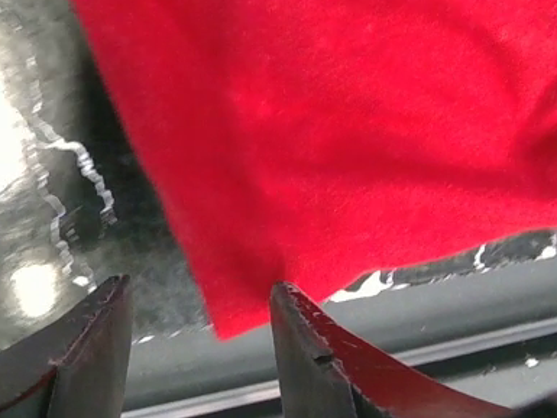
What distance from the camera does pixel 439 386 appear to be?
0.281 feet

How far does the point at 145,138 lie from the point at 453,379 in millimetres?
148

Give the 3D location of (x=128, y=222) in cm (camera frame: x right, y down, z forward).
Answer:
(-4.4, 0.4, 16.3)

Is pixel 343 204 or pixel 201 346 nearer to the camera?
pixel 343 204

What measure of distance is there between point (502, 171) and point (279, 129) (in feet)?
0.20

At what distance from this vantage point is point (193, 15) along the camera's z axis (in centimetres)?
13.5

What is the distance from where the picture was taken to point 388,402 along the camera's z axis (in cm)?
7.6

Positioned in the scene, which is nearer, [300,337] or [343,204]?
[300,337]

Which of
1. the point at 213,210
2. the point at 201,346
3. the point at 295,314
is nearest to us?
the point at 295,314

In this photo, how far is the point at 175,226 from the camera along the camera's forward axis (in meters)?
0.15

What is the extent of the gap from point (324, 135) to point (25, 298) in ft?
0.33

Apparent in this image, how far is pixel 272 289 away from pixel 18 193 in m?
0.08

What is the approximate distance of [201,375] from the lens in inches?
7.45

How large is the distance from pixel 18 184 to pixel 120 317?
0.173 ft

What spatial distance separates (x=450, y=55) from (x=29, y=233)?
12.5cm

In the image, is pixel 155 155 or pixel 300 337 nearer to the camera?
pixel 300 337

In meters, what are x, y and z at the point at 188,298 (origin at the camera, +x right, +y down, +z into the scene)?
(-0.029, 0.028, 0.176)

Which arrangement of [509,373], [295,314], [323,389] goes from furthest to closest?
[509,373] → [295,314] → [323,389]

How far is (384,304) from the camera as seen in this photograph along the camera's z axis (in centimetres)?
20.0

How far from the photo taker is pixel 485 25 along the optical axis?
0.499ft

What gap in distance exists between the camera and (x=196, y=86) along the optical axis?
140 mm

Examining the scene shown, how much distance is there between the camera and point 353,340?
10.5 centimetres

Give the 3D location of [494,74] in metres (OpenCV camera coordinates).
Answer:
(0.056, -0.035, 0.156)
